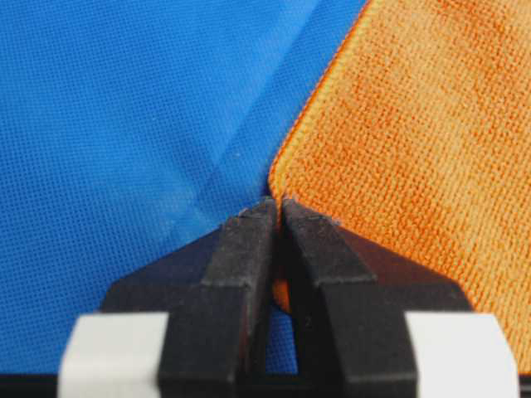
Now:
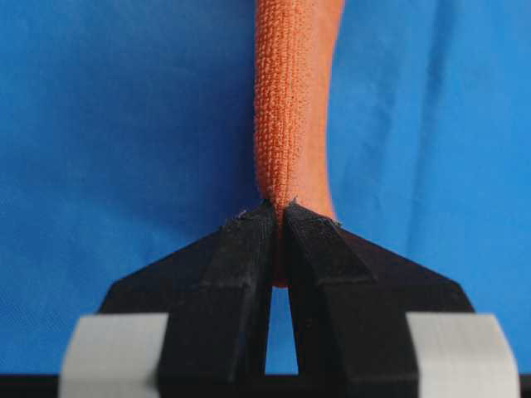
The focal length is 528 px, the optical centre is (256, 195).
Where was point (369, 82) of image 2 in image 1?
out of view
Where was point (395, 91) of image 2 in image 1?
out of view
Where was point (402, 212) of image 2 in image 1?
out of view
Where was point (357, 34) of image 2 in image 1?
out of view
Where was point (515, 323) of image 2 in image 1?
out of view
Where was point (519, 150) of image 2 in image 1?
out of view
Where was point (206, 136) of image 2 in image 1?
out of view
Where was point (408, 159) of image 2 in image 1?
out of view
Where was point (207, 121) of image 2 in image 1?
out of view
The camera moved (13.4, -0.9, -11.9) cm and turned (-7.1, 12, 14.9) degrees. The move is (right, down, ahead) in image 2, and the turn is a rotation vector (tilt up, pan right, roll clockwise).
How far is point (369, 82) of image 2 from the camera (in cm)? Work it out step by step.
Same point in image 1: out of view, so can't triangulate
Depth ≈ 32.6 cm
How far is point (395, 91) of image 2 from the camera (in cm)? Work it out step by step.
Same point in image 1: out of view, so can't triangulate
Depth ≈ 33.0 cm
